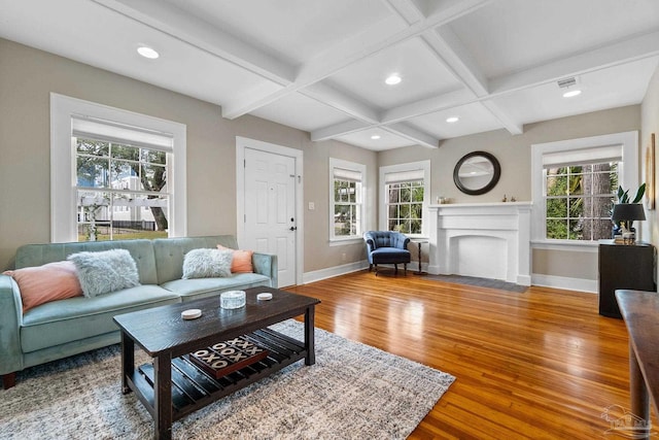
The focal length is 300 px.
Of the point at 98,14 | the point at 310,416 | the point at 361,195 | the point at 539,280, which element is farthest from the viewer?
the point at 361,195

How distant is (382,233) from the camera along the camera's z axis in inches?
235

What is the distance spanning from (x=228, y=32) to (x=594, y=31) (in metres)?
2.86

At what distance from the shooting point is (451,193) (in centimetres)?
551

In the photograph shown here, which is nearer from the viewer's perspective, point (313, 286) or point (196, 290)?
point (196, 290)

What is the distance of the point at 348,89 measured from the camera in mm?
3414

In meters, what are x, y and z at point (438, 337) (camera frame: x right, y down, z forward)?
(0.96, 1.04, 2.70)

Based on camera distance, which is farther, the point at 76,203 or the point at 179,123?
the point at 179,123

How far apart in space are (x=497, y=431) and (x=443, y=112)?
3.75 metres

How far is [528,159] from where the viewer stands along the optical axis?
184 inches

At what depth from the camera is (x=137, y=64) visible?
2811 millimetres

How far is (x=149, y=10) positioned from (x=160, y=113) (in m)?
1.53

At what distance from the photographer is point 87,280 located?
236 centimetres

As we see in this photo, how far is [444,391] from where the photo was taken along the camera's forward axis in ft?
6.13

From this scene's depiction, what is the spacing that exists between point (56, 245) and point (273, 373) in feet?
7.11

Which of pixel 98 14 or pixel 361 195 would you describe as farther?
pixel 361 195

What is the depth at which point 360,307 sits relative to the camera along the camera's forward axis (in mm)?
3588

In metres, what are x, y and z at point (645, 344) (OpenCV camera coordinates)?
(0.96, 0.38, 0.92)

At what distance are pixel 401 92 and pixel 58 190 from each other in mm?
3520

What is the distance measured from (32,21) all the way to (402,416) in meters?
3.61

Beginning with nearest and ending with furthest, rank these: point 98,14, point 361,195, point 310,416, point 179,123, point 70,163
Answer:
point 310,416 → point 98,14 → point 70,163 → point 179,123 → point 361,195

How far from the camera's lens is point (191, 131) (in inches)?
140

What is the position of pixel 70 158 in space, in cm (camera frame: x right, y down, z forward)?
(-235, -56, 276)
